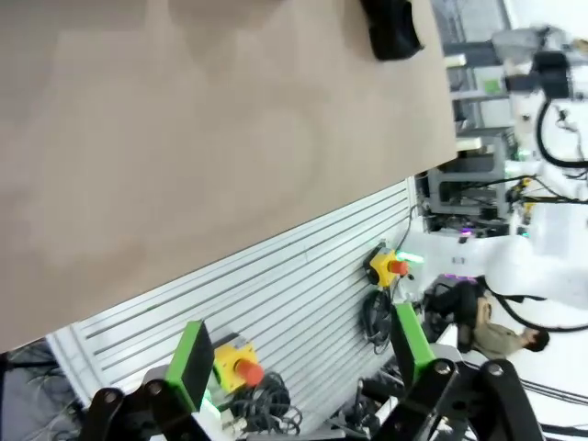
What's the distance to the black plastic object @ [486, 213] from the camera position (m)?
2.439 m

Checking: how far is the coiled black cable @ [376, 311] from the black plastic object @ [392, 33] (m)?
0.702 m

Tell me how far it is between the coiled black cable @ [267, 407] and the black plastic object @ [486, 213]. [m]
2.473 m

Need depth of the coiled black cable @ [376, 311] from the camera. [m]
0.892 m

